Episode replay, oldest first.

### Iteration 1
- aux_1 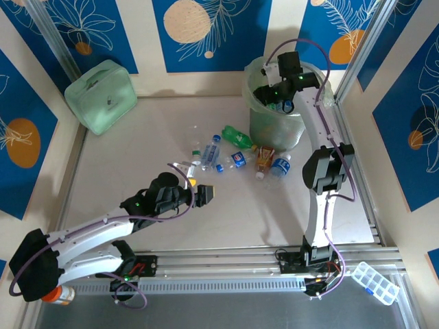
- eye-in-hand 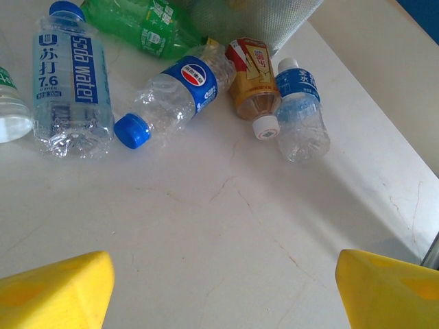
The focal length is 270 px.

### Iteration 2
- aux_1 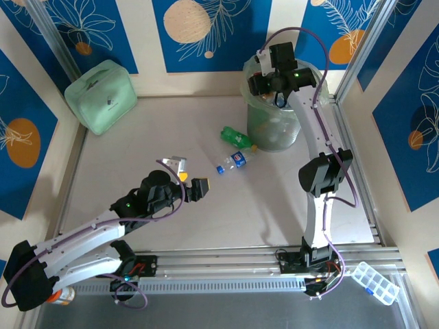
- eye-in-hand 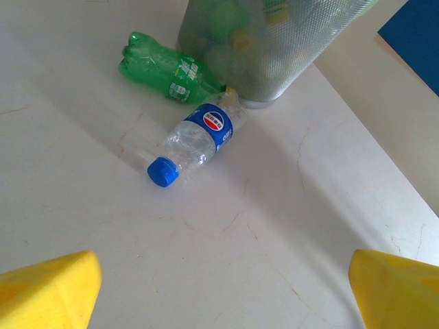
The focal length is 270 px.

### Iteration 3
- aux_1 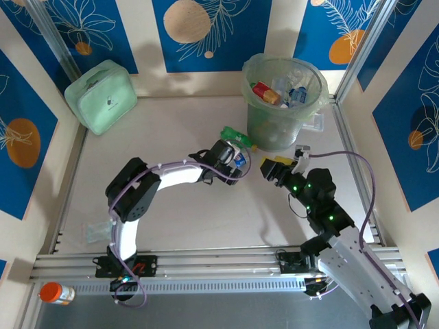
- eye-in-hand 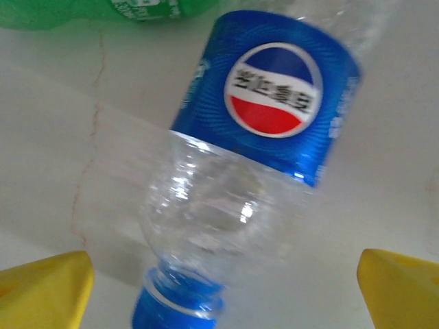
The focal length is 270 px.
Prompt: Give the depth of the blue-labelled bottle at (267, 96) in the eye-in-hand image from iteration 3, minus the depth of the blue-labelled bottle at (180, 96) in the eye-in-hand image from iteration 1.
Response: -184 millimeters.

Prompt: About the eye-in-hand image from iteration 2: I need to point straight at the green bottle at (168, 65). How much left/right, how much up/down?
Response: Left: 70 millimeters, then up: 36 millimeters.

